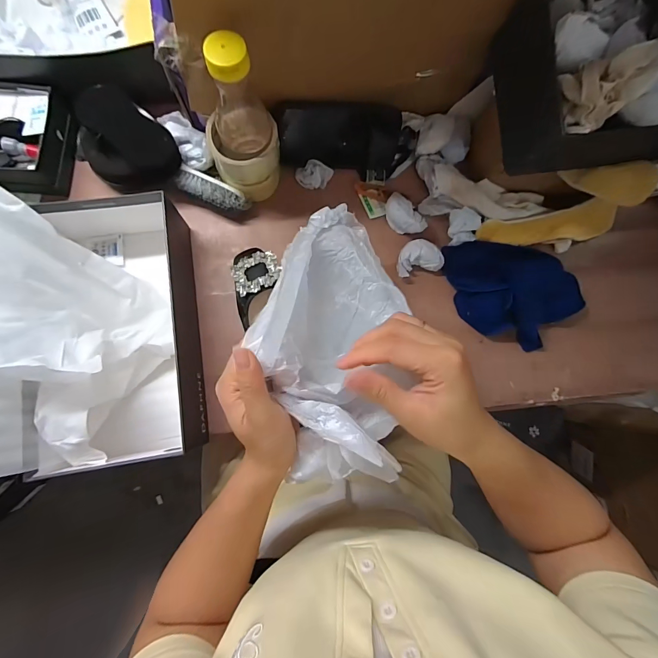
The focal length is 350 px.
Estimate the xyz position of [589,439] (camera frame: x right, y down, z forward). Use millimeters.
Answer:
(751, 317, 1010)

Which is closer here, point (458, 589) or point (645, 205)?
point (458, 589)

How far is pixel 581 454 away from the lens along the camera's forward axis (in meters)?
1.038

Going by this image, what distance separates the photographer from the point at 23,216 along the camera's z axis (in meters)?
0.322

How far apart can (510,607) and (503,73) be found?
0.507 metres

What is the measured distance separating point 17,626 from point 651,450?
1797 mm

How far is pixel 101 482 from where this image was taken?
1.170 m

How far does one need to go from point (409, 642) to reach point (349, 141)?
0.678 m

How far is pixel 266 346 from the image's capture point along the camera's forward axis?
9.85 inches

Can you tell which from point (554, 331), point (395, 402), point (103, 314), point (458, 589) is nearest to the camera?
point (395, 402)

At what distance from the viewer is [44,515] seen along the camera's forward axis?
1.062 meters

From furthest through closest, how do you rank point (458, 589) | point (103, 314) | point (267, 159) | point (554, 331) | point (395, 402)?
point (554, 331)
point (267, 159)
point (103, 314)
point (458, 589)
point (395, 402)

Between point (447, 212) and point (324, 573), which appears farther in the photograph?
point (447, 212)

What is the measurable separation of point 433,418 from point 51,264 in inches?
15.04

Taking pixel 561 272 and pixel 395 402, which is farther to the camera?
pixel 561 272

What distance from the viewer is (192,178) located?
46.8 centimetres

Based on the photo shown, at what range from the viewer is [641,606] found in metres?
0.246

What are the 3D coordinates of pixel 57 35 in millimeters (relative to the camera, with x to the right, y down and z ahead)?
(-368, -399, 476)

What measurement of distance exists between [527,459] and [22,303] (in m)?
0.474

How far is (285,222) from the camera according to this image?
0.500 meters

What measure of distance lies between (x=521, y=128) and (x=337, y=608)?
0.486 meters

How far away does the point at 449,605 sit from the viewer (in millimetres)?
251

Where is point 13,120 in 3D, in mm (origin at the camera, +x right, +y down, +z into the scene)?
(-407, -269, 453)
